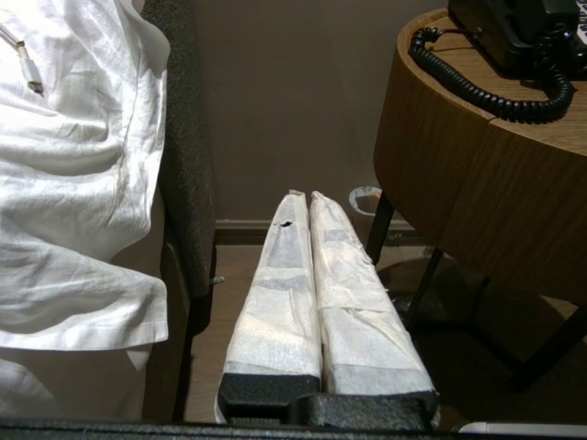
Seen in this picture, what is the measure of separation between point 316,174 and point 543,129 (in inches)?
23.47

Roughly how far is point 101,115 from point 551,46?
16.80 inches

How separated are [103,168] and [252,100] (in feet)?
1.594

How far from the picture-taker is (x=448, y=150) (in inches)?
15.34

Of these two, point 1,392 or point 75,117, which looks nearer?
point 1,392

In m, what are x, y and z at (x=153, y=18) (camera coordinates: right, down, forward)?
(-0.152, -0.219, 0.424)

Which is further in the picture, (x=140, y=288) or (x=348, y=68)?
(x=348, y=68)

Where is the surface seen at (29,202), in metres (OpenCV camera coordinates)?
(-0.166, -0.011, 0.240)

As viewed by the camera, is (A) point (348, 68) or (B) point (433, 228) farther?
(A) point (348, 68)

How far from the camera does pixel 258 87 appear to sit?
75.6 centimetres

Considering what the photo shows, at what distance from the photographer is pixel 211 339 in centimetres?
86.3

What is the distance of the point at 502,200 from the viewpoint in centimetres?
37.0

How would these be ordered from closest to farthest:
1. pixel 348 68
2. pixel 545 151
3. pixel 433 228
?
1. pixel 545 151
2. pixel 433 228
3. pixel 348 68

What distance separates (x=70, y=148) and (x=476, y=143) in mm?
339

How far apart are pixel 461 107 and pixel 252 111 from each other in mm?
505

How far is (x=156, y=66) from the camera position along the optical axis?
404 millimetres

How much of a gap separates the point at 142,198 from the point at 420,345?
68.9 cm

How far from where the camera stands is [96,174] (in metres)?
0.321

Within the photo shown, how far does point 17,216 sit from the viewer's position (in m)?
0.233

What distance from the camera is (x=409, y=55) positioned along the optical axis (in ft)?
1.404

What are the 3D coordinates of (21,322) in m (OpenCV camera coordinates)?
(-0.166, 0.063, 0.232)

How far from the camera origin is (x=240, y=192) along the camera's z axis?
0.944 meters

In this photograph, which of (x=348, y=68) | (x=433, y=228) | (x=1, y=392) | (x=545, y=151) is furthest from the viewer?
(x=348, y=68)
